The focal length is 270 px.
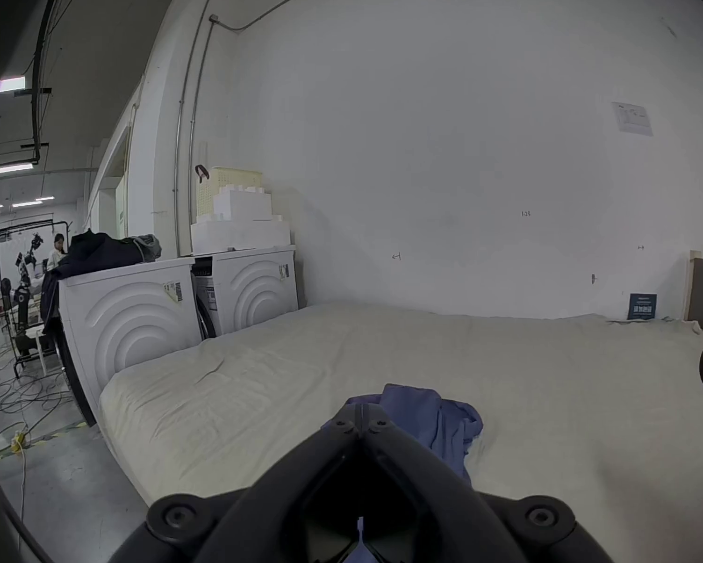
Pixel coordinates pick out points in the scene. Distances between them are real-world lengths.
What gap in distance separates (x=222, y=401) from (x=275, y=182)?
1525 millimetres

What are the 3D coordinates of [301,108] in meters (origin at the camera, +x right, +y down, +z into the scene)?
(-0.338, -1.151, 1.511)

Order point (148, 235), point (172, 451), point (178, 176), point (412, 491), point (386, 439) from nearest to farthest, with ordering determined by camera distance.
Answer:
point (412, 491) → point (386, 439) → point (172, 451) → point (148, 235) → point (178, 176)

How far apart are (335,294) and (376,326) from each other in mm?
597

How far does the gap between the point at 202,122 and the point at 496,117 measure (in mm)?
2101

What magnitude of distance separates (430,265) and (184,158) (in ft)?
6.30

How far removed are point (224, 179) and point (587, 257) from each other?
187.8 centimetres

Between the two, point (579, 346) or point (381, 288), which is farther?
point (381, 288)

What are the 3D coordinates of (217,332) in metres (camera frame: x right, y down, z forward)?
(-0.618, 0.228, 1.109)

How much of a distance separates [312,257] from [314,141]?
73.4 centimetres

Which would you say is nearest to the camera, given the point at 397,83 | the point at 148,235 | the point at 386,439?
the point at 386,439

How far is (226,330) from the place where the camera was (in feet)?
3.65

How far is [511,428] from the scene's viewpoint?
373 mm

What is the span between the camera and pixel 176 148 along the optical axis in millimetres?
1571

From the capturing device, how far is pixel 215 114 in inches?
70.23

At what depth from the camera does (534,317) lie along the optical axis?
40.60 inches

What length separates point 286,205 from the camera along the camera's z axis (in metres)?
1.68

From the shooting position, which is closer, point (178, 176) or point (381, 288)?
point (381, 288)

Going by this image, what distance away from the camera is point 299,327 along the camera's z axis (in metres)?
1.06

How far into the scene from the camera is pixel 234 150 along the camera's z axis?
74.21 inches

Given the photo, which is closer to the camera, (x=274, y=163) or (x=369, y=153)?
(x=369, y=153)

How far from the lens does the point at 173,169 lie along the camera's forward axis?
1580mm

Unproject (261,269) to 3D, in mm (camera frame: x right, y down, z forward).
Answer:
(-464, -63, 1311)
